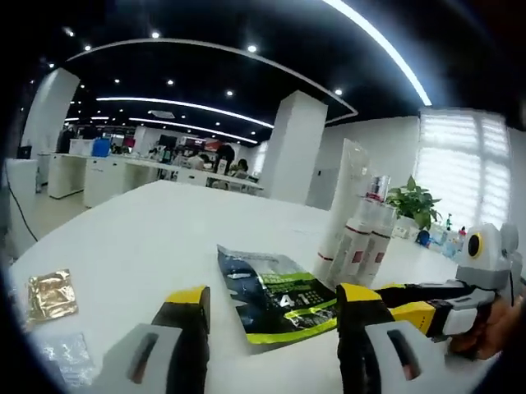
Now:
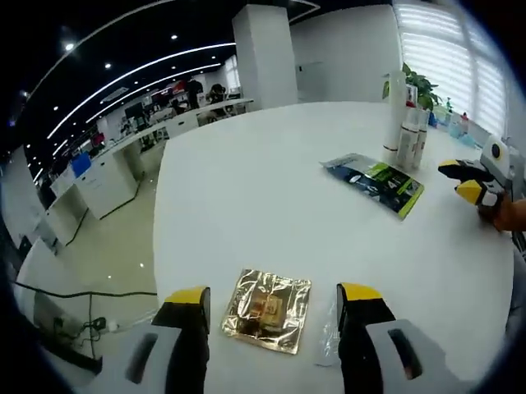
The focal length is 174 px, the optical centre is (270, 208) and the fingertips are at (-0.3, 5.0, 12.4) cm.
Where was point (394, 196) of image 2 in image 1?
[276, 318]
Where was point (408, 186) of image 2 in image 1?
[320, 311]
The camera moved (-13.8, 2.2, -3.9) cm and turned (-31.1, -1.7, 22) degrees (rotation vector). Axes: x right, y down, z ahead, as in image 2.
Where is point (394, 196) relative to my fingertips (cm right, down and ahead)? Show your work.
Match in image 1: (276, 318)
Lens distortion: too large to triangulate
Depth by eye ~ 18.5 cm
Right of the camera ~ 16.2 cm
Down from the camera ~ -1.5 cm
Offset = (right, down, depth) - fingertips = (16.2, -1.5, 18.5) - (-0.3, 5.0, 12.4) = (16.5, -6.5, 6.1) cm
Would closing now pinch that exact spot? no
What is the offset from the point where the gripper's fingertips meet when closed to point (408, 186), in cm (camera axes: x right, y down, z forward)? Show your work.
Match in image 1: (320, 311)
Lens distortion: too large to triangulate
Depth by eye ~ 19.7 cm
Right of the camera ~ 20.5 cm
Down from the camera ~ -3.2 cm
Offset = (right, down, depth) - fingertips = (20.5, -3.2, 19.7) - (-0.3, 5.0, 12.4) = (20.8, -8.2, 7.3) cm
Would closing now pinch that exact spot? no
